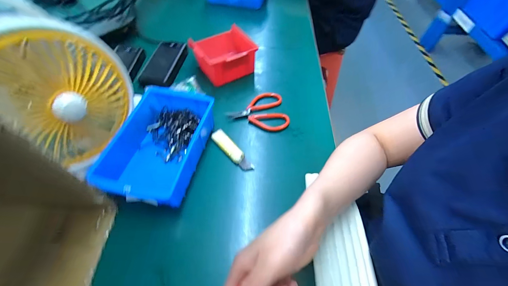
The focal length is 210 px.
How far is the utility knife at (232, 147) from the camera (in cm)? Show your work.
Edges: (214, 131), (251, 170)
Real size across the view ≈ 10.1 cm
Size in pixels = √((251 − 214)² + (170 − 131)²) = 54 px
Distance = focal length × real size / size in pixels = 210 × 10.1 / 54 = 39.3 cm
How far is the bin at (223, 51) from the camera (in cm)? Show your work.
Edges: (200, 68), (257, 45)
Real size across the view ≈ 14.7 cm
Size in pixels = √((257 − 200)² + (68 − 45)²) = 61 px
Distance = focal length × real size / size in pixels = 210 × 14.7 / 61 = 50.6 cm
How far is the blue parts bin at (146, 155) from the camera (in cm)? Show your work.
Edges: (175, 89), (129, 197)
Real size across the view ≈ 20.2 cm
Size in pixels = √((175 − 129)² + (197 − 89)²) = 117 px
Distance = focal length × real size / size in pixels = 210 × 20.2 / 117 = 36.3 cm
